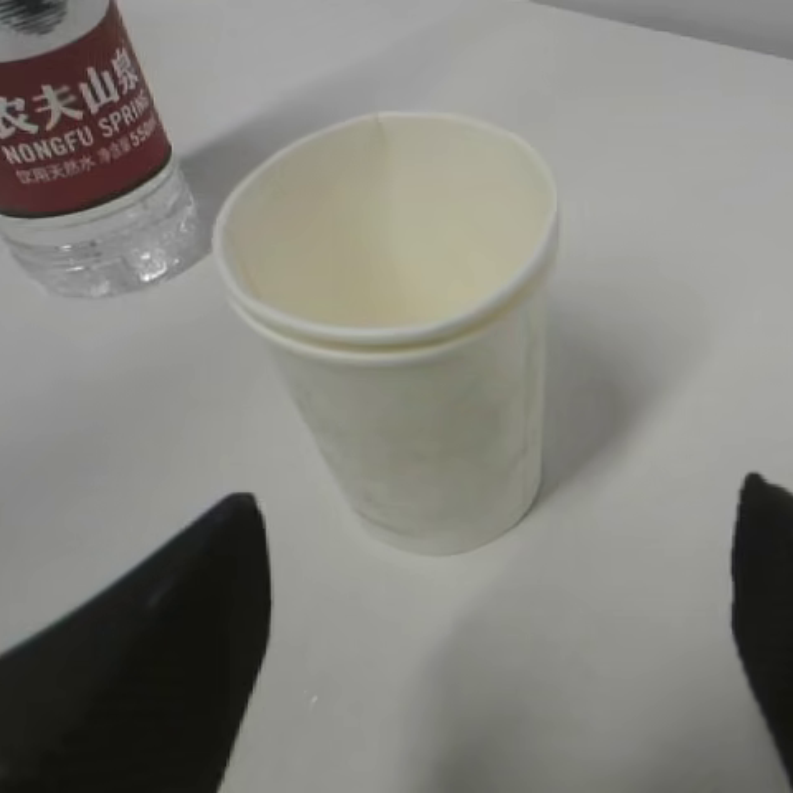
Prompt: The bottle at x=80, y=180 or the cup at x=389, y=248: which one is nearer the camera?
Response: the cup

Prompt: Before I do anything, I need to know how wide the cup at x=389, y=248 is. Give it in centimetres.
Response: about 6 cm

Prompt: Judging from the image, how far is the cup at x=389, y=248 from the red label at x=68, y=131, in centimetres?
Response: about 12 cm

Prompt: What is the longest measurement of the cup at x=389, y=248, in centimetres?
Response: about 10 cm

